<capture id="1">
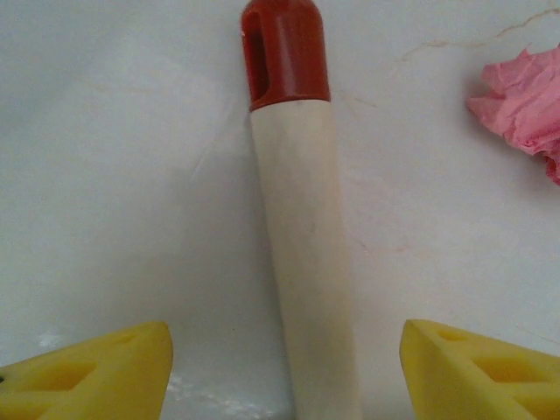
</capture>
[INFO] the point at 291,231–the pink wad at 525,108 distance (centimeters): 8
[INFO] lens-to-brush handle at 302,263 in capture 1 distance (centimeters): 10
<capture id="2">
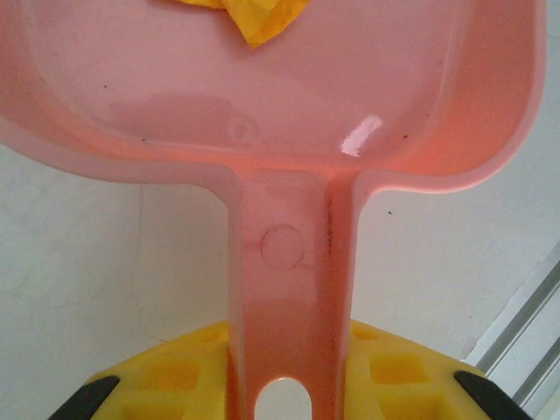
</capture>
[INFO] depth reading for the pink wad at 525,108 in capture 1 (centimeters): 10
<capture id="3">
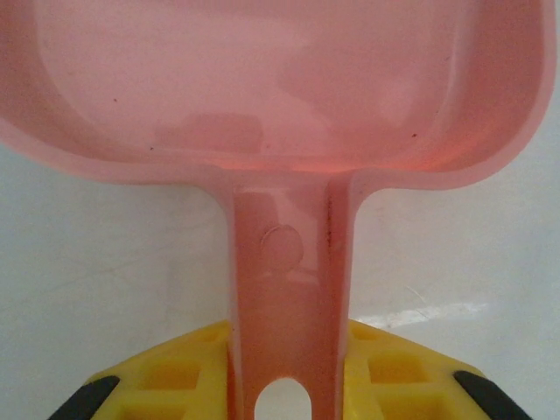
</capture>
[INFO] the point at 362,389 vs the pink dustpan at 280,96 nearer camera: point at 362,389
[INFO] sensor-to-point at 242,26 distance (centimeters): 11
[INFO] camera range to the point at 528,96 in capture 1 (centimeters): 10
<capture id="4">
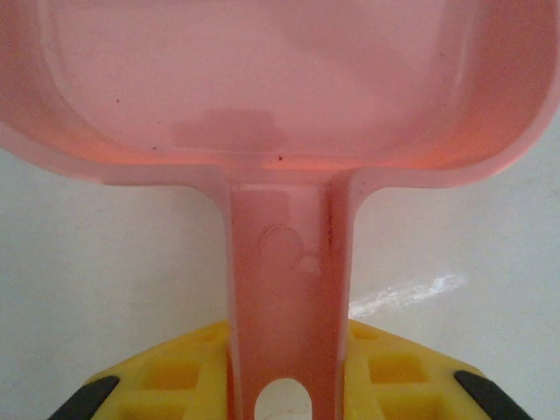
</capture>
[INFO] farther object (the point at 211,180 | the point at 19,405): point at 19,405
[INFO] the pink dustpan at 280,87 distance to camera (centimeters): 10
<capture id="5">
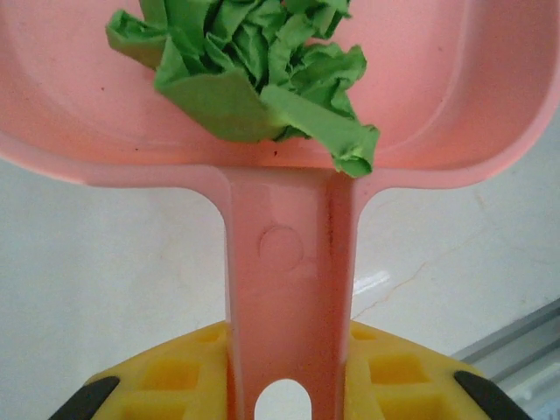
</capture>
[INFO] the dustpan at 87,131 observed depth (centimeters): 9
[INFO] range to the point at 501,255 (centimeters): 31
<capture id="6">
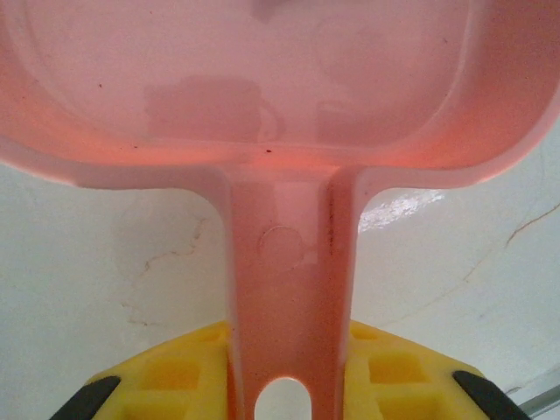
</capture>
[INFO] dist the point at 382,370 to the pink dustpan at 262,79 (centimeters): 8
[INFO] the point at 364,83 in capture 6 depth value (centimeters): 10
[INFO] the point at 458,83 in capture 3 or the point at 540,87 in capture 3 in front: point at 540,87 in capture 3
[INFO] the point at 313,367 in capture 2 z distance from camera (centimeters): 8
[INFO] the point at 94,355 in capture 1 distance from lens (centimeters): 7
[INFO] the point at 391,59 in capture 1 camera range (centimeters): 12
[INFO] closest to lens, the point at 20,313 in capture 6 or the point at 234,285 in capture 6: point at 234,285 in capture 6
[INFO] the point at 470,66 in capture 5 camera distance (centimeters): 11
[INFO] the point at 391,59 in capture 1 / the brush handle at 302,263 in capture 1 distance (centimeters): 8
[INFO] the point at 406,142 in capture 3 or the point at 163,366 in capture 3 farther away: point at 406,142 in capture 3
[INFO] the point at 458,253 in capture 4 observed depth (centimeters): 11
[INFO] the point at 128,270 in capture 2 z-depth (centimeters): 9
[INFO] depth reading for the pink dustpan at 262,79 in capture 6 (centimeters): 9
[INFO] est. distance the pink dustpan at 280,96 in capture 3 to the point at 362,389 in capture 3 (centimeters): 8
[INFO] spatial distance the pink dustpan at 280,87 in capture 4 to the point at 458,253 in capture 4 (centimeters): 8
